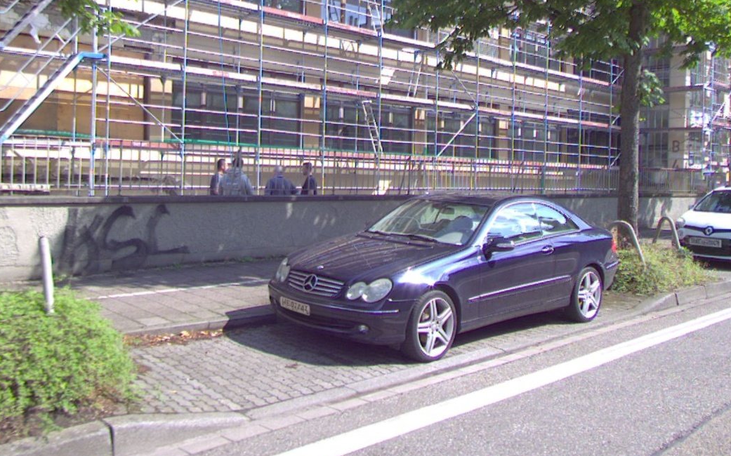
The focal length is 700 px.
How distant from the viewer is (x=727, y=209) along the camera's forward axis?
13.9 m

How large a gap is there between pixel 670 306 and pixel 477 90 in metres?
21.8

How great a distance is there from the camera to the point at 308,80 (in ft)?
76.2

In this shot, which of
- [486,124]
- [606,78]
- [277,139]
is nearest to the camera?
[277,139]

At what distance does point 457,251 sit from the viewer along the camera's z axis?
21.9 feet

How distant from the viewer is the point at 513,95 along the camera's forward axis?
32.1 meters

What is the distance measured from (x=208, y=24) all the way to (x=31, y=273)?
13.5 metres

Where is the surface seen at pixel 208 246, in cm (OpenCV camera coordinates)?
(-230, 27, 1006)

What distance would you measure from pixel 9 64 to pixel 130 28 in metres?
3.46

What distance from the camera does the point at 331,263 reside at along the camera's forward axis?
615 cm

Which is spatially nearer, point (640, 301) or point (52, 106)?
point (640, 301)

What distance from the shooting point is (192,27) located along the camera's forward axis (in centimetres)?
1968

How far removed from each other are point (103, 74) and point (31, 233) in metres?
11.1

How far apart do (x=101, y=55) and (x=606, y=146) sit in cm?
3158

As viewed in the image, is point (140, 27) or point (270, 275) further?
point (140, 27)

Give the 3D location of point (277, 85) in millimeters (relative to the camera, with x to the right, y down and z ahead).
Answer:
(-2705, -4163, 20804)

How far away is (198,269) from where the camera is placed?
30.8 feet

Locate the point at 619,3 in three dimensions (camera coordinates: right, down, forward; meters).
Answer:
(3.99, -3.44, 11.32)

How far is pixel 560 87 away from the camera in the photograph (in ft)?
115

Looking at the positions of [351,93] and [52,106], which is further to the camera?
[351,93]

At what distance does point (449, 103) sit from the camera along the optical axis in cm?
2635

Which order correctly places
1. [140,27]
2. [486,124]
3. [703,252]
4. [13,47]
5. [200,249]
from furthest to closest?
[486,124] > [140,27] > [13,47] > [703,252] > [200,249]

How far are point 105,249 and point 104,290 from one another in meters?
1.29
